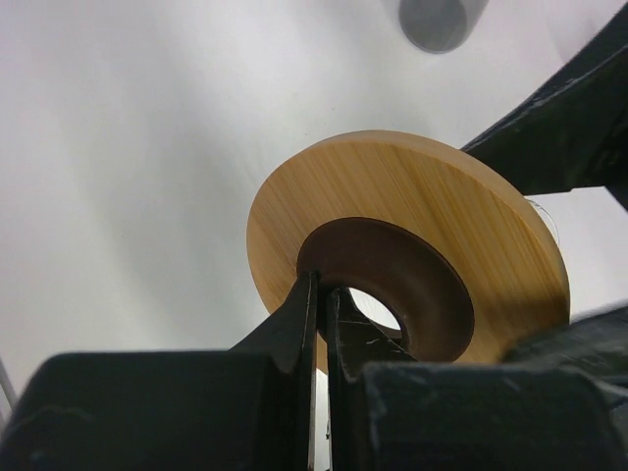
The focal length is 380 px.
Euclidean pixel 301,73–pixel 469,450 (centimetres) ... 43.6
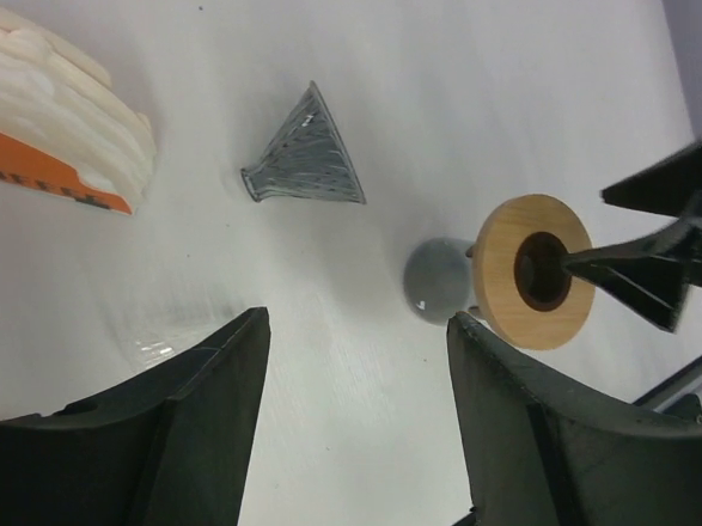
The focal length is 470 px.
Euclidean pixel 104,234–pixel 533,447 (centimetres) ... 36.2
